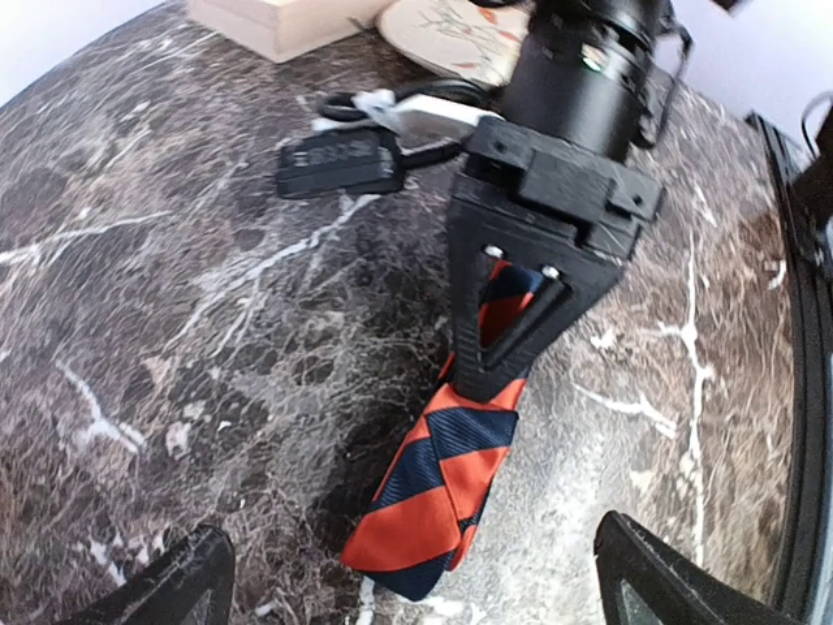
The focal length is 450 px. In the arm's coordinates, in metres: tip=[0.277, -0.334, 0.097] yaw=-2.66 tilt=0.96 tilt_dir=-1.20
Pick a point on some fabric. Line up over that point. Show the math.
Fabric: at (418, 527)
Going straight down, the gripper lands at: (390, 551)
Gap right in the picture ~ 0.010 m
Gap up in the picture ~ 0.007 m
Picture right, in the arm's axes = (cos(yaw), sin(yaw)) = (cos(-2.66), sin(-2.66)) = (-0.886, -0.463)
Picture up, in the arm's axes = (-sin(yaw), cos(yaw)) = (0.463, -0.886)
Move = gap right * picture right + gap up * picture up = 0.010 * (-0.886, -0.463) + 0.007 * (0.463, -0.886) = (-0.006, -0.011) m
New position = tip + move = (0.277, -0.334) + (-0.006, -0.011) = (0.271, -0.345) m
Length of the move = sqrt((-0.006)**2 + (-0.011)**2) = 0.013 m
Lined up before the move (within 0.02 m)? 0.013 < 0.02, so yes
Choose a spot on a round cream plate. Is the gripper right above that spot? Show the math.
Round cream plate: at (456, 38)
Going straight down, the gripper lands at: (390, 551)
Gap right in the picture ~ 0.058 m
Gap up in the picture ~ 0.401 m
Picture right, in the arm's axes = (cos(yaw), sin(yaw)) = (cos(-2.66), sin(-2.66)) = (-0.886, -0.463)
Picture up, in the arm's axes = (-sin(yaw), cos(yaw)) = (0.463, -0.886)
Move = gap right * picture right + gap up * picture up = 0.058 * (-0.886, -0.463) + 0.401 * (0.463, -0.886) = (0.134, -0.382) m
New position = tip + move = (0.277, -0.334) + (0.134, -0.382) = (0.411, -0.716) m
Length of the move = sqrt(0.134**2 + (-0.382)**2) = 0.405 m
Lined up (within 0.02 m)? 0.405 >= 0.02, so no
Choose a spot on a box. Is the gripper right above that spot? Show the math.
Box: at (281, 29)
Going straight down, the gripper lands at: (390, 551)
Gap right in the picture ~ -0.091 m
Gap up in the picture ~ 0.338 m
Picture right, in the arm's axes = (cos(yaw), sin(yaw)) = (cos(-2.66), sin(-2.66)) = (-0.886, -0.463)
Picture up, in the arm's axes = (-sin(yaw), cos(yaw)) = (0.463, -0.886)
Move = gap right * picture right + gap up * picture up = -0.091 * (-0.886, -0.463) + 0.338 * (0.463, -0.886) = (0.237, -0.257) m
New position = tip + move = (0.277, -0.334) + (0.237, -0.257) = (0.514, -0.591) m
Length of the move = sqrt(0.237**2 + (-0.257)**2) = 0.350 m
Lined up (within 0.02 m)? 0.350 >= 0.02, so no
